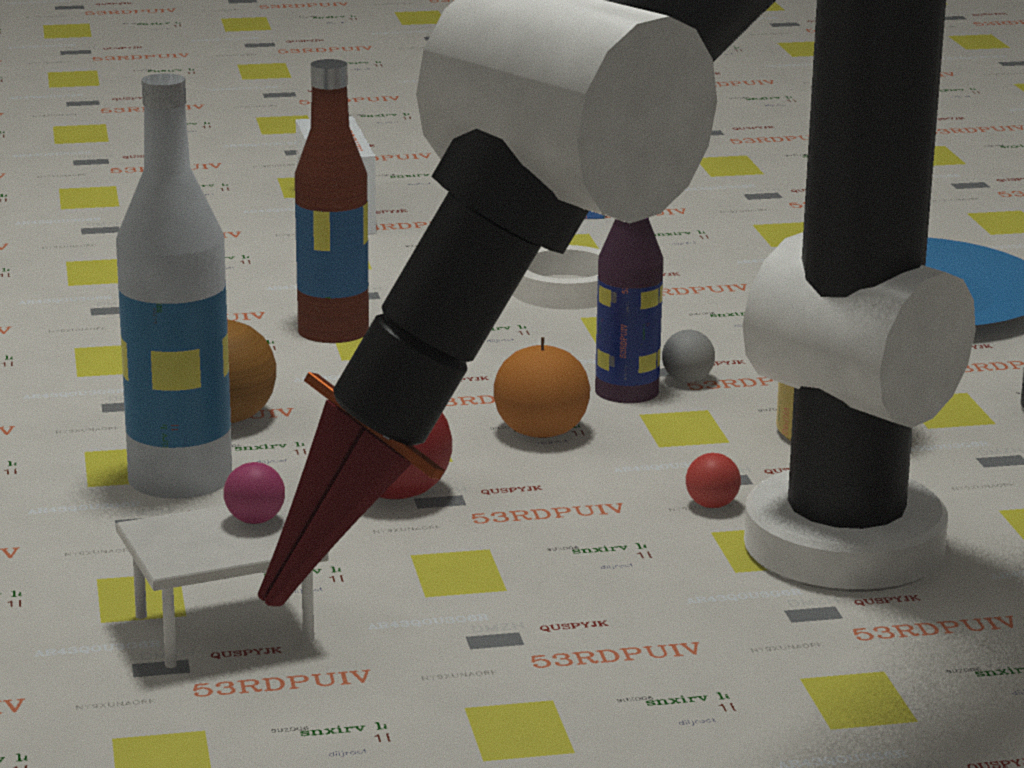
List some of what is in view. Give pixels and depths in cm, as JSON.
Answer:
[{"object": "bottle", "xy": [173, 314], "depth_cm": 178.6}]

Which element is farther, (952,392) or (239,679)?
(952,392)

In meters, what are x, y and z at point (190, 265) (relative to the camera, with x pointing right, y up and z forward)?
(-0.224, 0.082, 1.776)

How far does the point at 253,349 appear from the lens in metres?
1.934

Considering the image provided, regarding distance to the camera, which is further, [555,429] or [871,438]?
[555,429]

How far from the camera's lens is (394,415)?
1.327m

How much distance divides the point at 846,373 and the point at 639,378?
361mm

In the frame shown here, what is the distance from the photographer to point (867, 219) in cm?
164.1

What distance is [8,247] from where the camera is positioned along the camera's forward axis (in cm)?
233.6

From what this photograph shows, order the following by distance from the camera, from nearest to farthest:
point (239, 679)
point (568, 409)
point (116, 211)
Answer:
point (239, 679)
point (568, 409)
point (116, 211)

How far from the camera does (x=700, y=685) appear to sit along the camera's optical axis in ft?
5.230

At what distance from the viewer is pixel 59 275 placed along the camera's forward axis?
2.268 m

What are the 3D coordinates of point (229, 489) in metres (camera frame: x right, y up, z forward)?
(-0.181, -0.067, 1.632)

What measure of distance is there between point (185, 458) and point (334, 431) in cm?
49.2

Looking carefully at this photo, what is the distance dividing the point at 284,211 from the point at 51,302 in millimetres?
310

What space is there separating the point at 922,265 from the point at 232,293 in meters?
0.757

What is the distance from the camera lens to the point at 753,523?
174.5 centimetres

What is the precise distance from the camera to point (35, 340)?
2123mm
